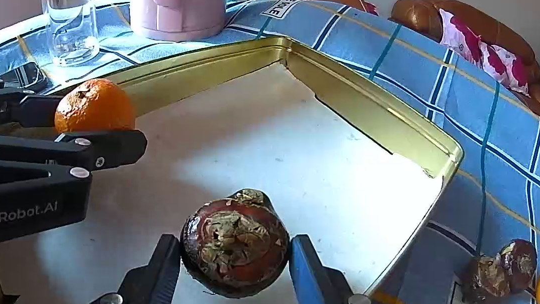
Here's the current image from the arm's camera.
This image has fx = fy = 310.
<question>Is the dark brown chestnut-like fruit seen at column 234, row 242 too wide to fit between the fingers when they open to 7.7 cm? Return JSON.</question>
<answer>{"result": false}</answer>
<question>In the wrist camera's frame, what's the left/right, up/down and forward/back translation from the dark brown chestnut-like fruit seen at column 234, row 242 to the mandarin seen at column 94, row 112? [centimetres] Positive means right and up and forward. Return JSON.</question>
<answer>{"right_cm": -6.9, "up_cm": 5.4, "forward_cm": 3.3}</answer>
